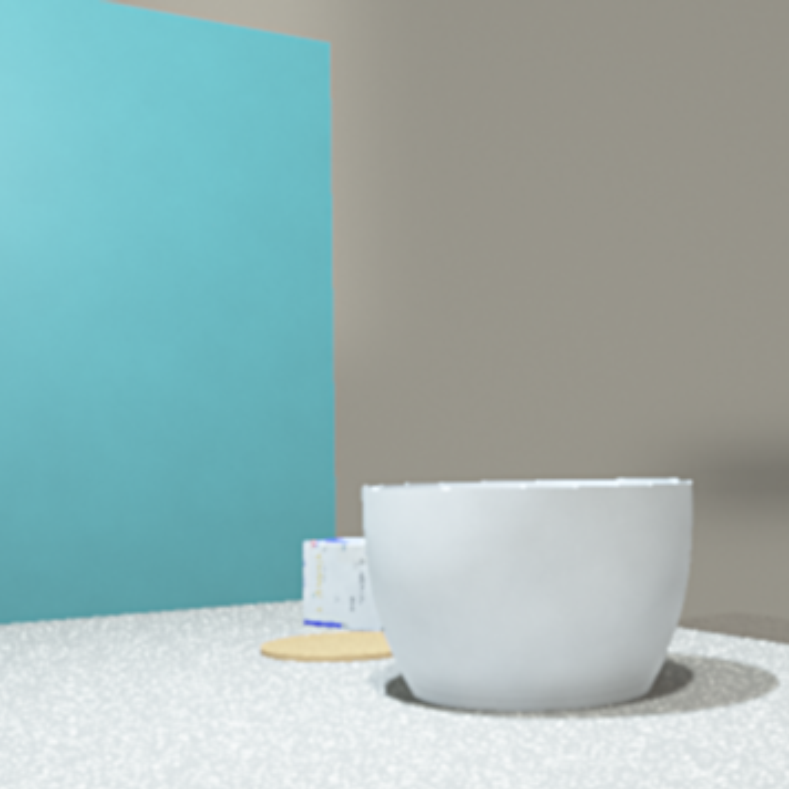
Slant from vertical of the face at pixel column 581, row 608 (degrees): 12
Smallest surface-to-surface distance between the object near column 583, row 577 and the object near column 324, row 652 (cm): 6
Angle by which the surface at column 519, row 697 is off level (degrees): 62
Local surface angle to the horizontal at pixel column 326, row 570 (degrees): 90
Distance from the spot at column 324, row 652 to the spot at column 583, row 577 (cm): 23
